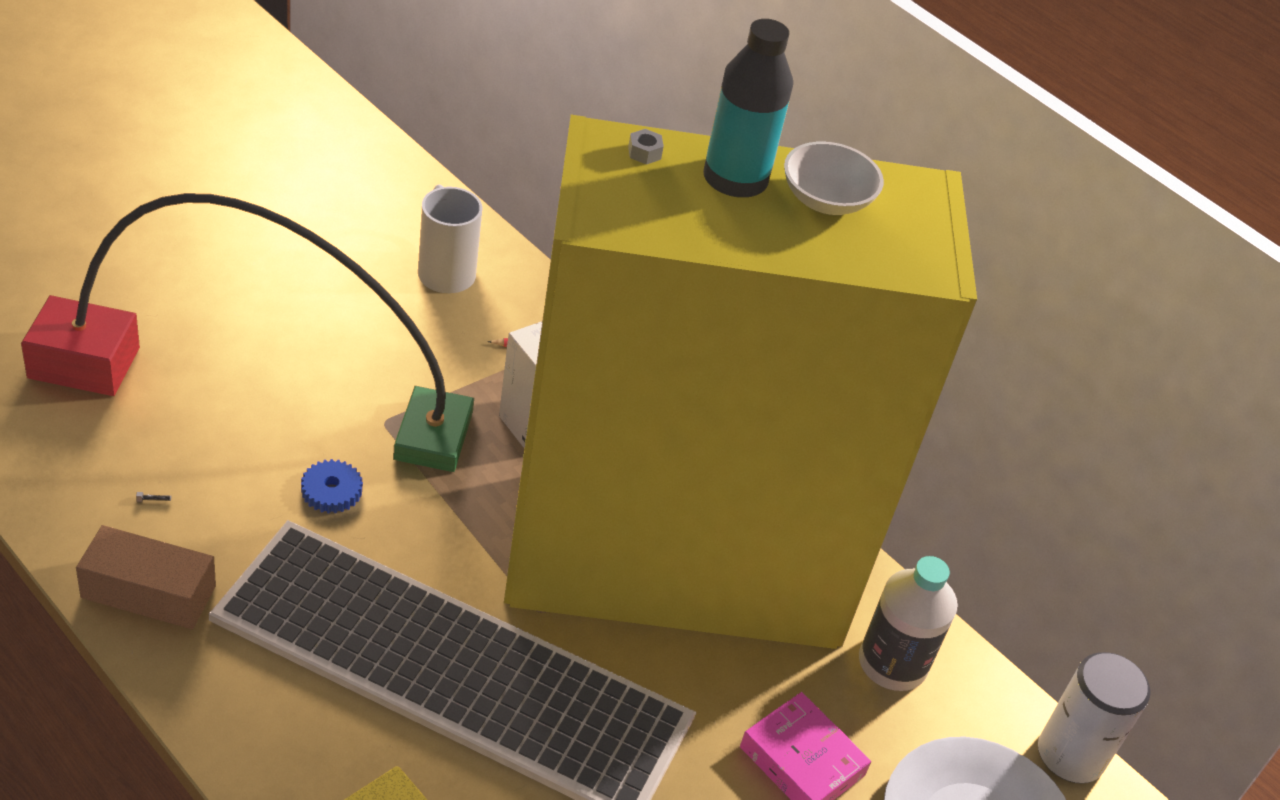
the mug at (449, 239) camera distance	1.84m
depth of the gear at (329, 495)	1.65m
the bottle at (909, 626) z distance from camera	1.54m
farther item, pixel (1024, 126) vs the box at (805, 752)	pixel (1024, 126)
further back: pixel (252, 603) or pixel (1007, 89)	pixel (1007, 89)
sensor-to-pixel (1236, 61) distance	4.06m
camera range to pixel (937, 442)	2.12m
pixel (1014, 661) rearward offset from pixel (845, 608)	0.61m
